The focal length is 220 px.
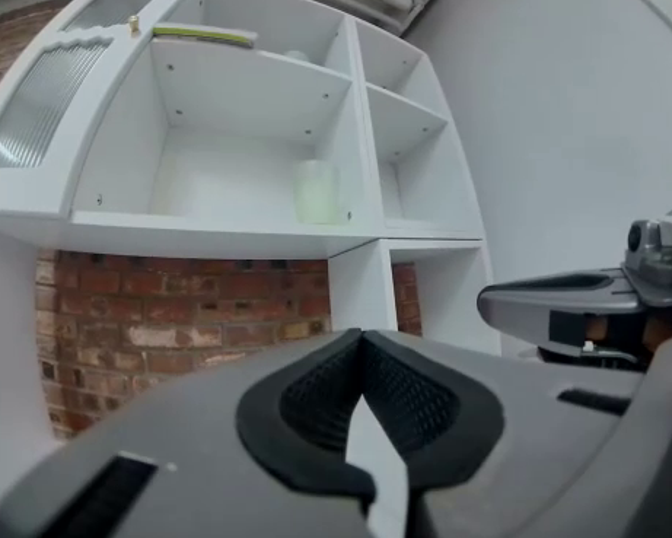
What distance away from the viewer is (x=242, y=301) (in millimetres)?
522

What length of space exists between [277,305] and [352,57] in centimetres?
60.4

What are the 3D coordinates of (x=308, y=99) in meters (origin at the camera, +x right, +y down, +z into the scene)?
(-0.068, -0.350, 0.378)

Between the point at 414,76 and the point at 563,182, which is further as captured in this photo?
the point at 414,76

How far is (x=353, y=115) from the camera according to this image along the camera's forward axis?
1.093 ft

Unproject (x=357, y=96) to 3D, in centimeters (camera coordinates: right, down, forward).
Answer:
(3.4, -31.6, 32.9)

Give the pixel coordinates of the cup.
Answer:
(318, 193)

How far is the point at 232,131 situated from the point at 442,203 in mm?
564

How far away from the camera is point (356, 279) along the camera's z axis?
0.389m

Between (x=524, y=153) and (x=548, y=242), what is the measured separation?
315mm

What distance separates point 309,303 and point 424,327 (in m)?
0.323

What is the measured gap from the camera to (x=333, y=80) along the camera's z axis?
329 millimetres

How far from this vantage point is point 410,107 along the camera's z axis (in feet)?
1.296

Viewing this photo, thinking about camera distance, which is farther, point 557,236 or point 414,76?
point 414,76

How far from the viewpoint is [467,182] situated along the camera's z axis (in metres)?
0.432

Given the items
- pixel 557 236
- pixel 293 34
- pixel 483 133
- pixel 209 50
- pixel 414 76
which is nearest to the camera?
pixel 209 50

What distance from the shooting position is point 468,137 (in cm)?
69.9

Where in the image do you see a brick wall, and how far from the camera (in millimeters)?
(174, 324), 457 millimeters

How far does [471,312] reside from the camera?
0.450 meters
